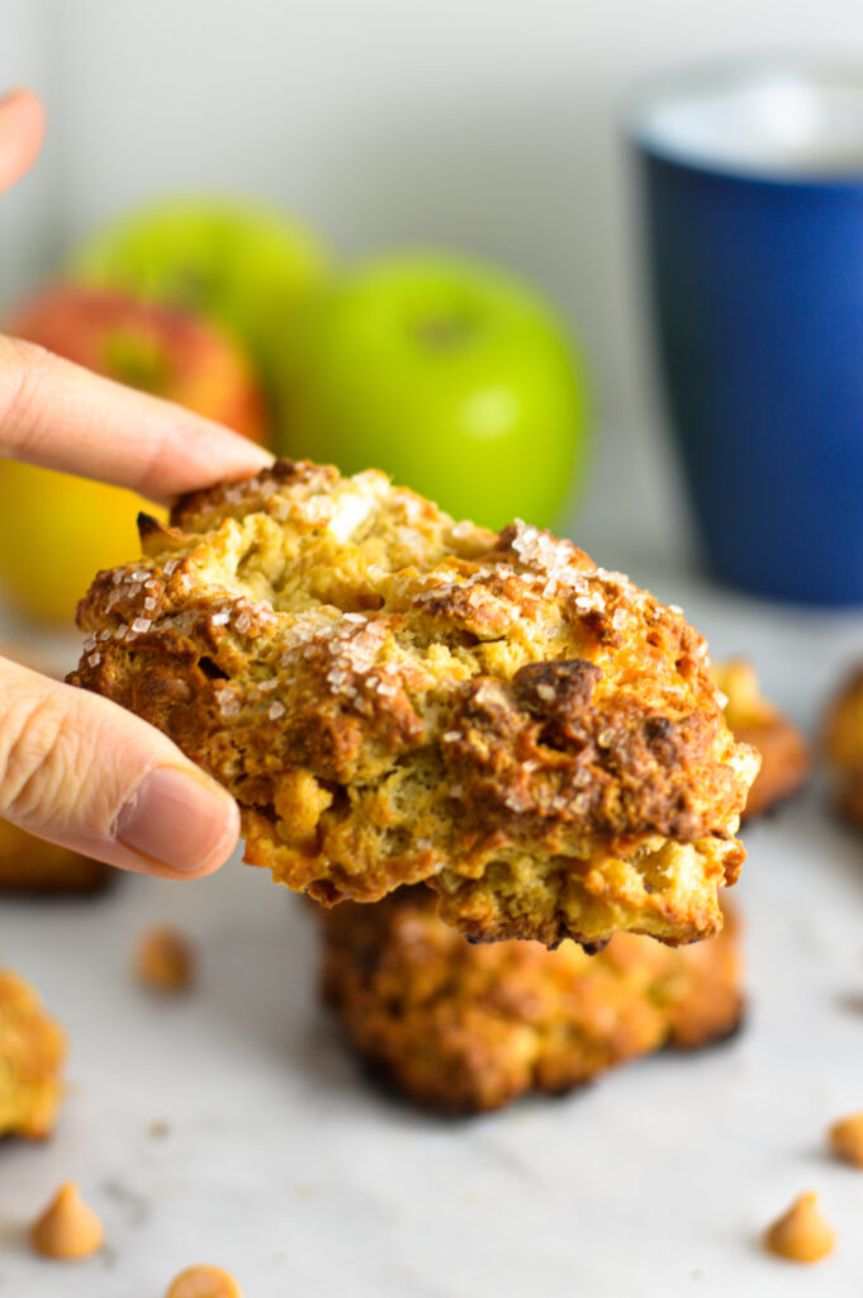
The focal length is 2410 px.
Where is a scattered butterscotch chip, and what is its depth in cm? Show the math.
Location: (67, 1227)
Edge pixels: (60, 1258), (76, 1187)
Span in pixels = sqrt((76 - 60)**2 + (1258 - 1187)**2) = 73 px
True span ~ 1.1 cm
Depth = focal length * true span / span in pixels = 2410 * 1.1 / 73 = 36.3 cm
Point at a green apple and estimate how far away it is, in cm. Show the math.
Location: (442, 387)
Edge pixels: (308, 327), (586, 449)
Span in pixels = sqrt((586 - 308)**2 + (449 - 327)**2) = 304 px
True span ~ 6.6 cm
Depth = focal length * true span / span in pixels = 2410 * 6.6 / 304 = 52.3 cm
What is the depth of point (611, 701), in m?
0.291
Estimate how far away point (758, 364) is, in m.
0.512
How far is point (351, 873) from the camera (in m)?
0.291
